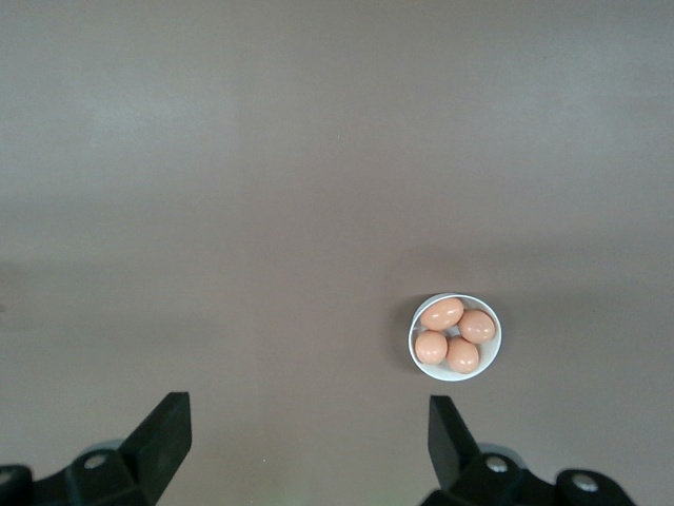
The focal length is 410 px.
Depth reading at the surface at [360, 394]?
0.59 m
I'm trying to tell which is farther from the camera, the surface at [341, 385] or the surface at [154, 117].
The surface at [341, 385]
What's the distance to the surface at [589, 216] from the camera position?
0.53 m
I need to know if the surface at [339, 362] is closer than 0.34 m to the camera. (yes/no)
No
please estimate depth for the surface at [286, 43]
0.49 m
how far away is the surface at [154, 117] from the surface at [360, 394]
0.46 m
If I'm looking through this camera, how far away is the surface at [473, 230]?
0.54 m
